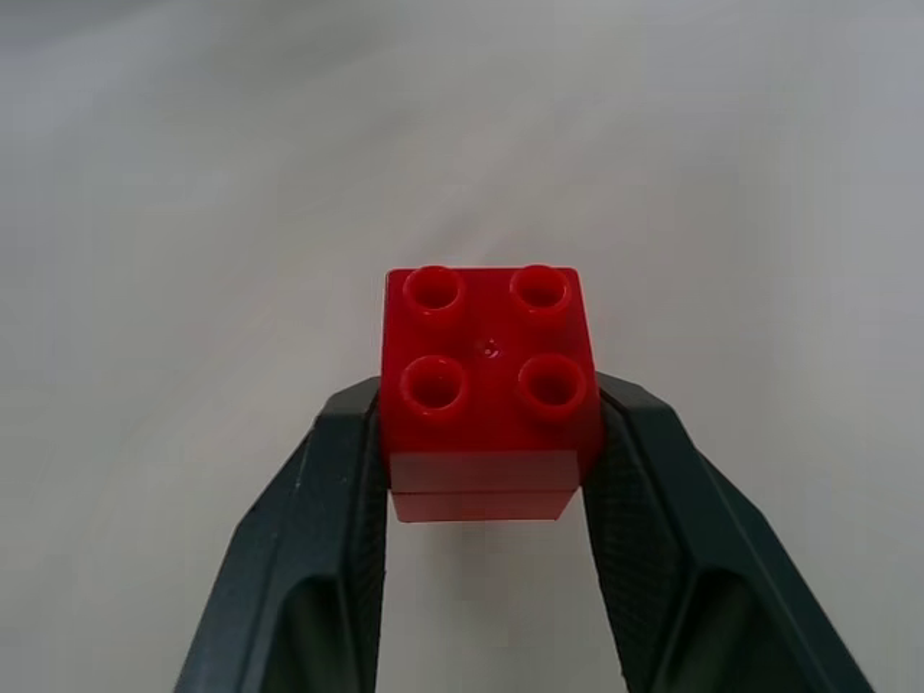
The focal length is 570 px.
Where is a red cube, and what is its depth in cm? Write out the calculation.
Pixel: (488, 397)
Opposite edges: (380, 394), (598, 391)
Size in pixels = √((598 − 380)² + (394 − 391)²) = 218 px
Physical size ≈ 3.0 cm
Distance = focal length × physical size / size in pixels = 570 × 3.0 / 218 = 7.8 cm
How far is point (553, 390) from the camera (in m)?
0.078
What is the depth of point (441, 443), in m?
0.075
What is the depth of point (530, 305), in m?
0.083
